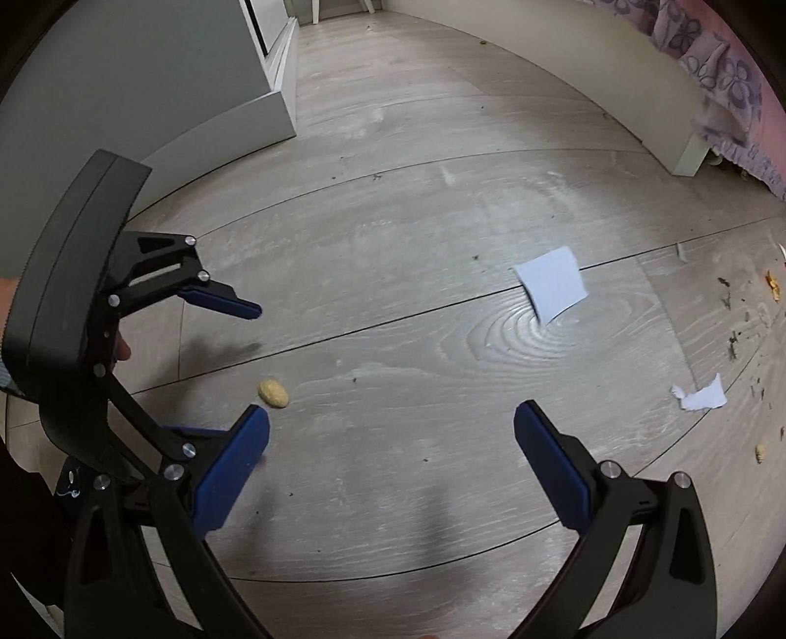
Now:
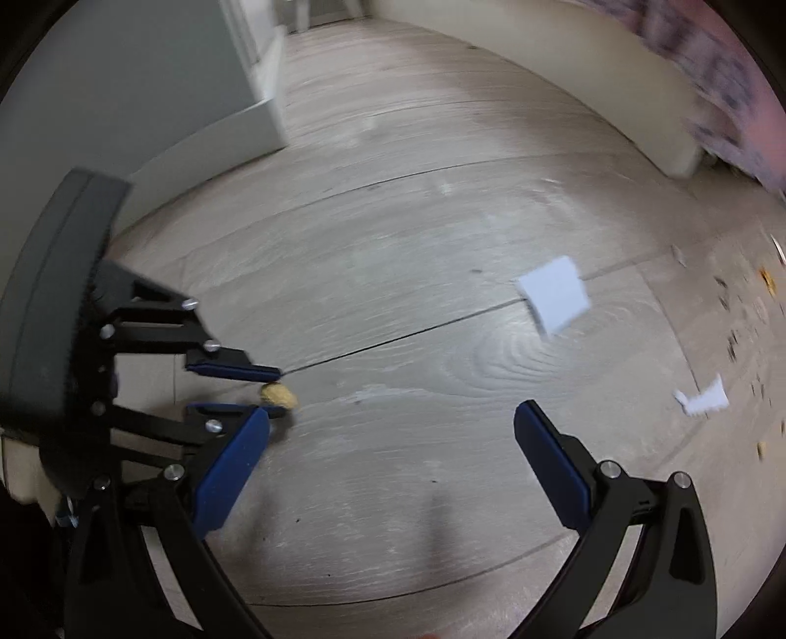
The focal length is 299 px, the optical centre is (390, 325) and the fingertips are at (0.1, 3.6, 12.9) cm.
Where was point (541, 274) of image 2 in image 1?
[539, 263]
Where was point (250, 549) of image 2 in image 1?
[243, 523]
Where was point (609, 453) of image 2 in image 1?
[602, 444]
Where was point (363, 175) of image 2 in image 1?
[368, 164]
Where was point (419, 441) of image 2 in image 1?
[413, 420]
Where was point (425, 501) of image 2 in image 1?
[416, 480]
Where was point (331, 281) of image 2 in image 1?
[333, 265]
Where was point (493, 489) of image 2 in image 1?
[483, 471]
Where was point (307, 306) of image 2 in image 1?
[308, 288]
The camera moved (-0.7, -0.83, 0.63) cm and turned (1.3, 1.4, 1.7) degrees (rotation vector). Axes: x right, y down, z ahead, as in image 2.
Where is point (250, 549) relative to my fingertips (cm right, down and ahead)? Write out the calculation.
Same point in image 1: (243, 523)
Lens distortion: too large to triangulate
Depth ≈ 15.0 cm
Right of the camera ≈ -9.9 cm
Down from the camera ≈ 15.9 cm
Offset = (right, down, depth) - fingertips = (-9.9, 15.9, 15.0) - (0.1, 3.6, 12.9) = (-10.0, 12.3, 2.1) cm
Is that point where the fingertips would close? no
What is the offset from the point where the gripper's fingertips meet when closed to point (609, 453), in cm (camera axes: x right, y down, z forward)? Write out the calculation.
Same point in image 1: (602, 444)
Lens distortion: too large to triangulate
Depth ≈ 15.6 cm
Right of the camera ≈ 15.7 cm
Down from the camera ≈ 9.2 cm
Offset = (right, down, depth) - fingertips = (15.7, 9.2, 15.6) - (0.1, 3.6, 12.9) = (15.6, 5.6, 2.7) cm
Is that point where the fingertips would close? no
